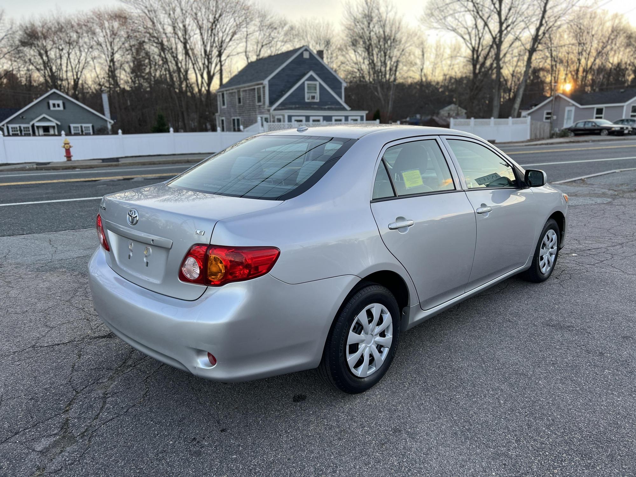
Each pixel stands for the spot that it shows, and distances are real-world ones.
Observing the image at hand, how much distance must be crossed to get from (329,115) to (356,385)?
36399mm

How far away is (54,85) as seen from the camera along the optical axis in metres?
56.2

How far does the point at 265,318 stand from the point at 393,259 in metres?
0.95

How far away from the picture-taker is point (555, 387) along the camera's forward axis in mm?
2967

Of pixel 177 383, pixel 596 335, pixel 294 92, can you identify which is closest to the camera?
pixel 177 383

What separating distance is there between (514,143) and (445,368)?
106 ft

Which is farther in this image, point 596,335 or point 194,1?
point 194,1

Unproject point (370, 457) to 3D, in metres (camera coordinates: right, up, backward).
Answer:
(0.26, -1.11, -2.36)

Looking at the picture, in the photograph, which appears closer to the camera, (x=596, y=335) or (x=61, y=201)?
(x=596, y=335)

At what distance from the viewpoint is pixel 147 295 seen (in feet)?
8.52

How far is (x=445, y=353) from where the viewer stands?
342 cm

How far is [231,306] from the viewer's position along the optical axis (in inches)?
89.4

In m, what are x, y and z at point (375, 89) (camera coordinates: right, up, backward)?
(7.14, 18.58, -58.28)

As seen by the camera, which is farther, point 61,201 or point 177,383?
point 61,201

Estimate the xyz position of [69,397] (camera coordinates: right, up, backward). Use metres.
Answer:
(-1.52, -0.97, -2.86)

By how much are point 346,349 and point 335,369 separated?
13 centimetres

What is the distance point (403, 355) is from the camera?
341cm

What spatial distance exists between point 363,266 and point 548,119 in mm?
60184

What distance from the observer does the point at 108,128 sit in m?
47.7

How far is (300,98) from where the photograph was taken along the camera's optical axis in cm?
3762

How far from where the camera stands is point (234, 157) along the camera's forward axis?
3564 millimetres

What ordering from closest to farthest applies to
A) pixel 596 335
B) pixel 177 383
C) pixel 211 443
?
pixel 211 443
pixel 177 383
pixel 596 335

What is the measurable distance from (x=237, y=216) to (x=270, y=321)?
56 cm
